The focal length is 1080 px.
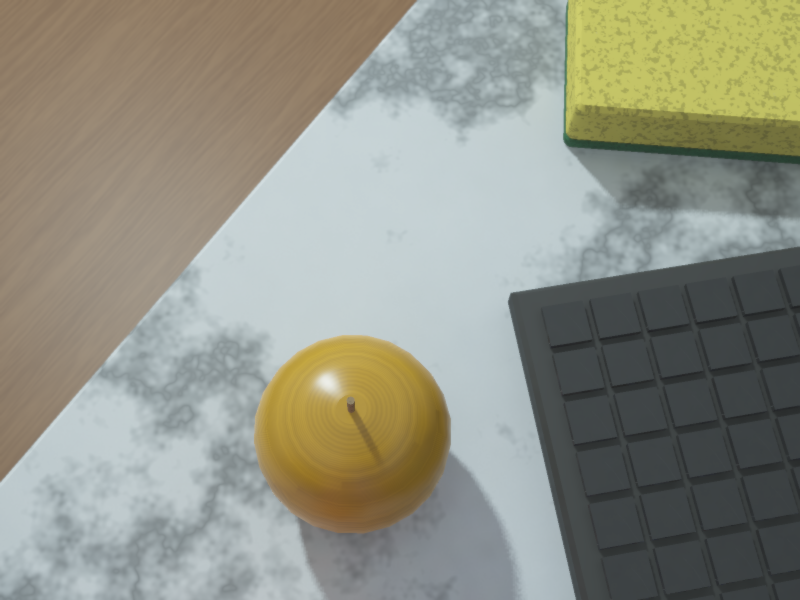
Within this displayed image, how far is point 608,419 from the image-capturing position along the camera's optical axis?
15.62 inches

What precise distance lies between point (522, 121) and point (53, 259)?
910mm

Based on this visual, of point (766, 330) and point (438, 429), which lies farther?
point (766, 330)

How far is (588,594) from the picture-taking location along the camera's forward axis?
0.377 meters

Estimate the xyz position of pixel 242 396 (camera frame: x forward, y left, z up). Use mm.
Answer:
(414, 60, -37)

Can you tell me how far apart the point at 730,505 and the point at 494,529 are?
8.5cm

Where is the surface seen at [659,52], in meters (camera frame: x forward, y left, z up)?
(0.437, -0.105, 0.100)

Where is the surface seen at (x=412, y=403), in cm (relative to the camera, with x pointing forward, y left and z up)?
(35.5, -0.4, -3.4)

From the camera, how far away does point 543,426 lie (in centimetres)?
40.0

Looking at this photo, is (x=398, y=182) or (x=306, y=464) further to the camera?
(x=398, y=182)

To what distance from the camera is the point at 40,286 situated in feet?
4.060

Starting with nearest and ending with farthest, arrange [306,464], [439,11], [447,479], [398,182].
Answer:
[306,464] → [447,479] → [398,182] → [439,11]

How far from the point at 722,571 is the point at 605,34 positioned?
0.700 ft

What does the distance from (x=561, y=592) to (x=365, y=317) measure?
12.7 centimetres

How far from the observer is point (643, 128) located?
0.437m

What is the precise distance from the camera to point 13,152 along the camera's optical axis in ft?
4.260

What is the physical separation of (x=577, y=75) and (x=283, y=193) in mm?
128

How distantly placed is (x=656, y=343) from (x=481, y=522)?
0.308 feet

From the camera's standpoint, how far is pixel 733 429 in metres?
0.396

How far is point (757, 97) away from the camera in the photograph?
16.94 inches

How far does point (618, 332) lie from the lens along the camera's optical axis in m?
0.409

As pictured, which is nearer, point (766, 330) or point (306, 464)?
point (306, 464)

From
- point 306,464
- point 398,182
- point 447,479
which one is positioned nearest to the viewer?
point 306,464
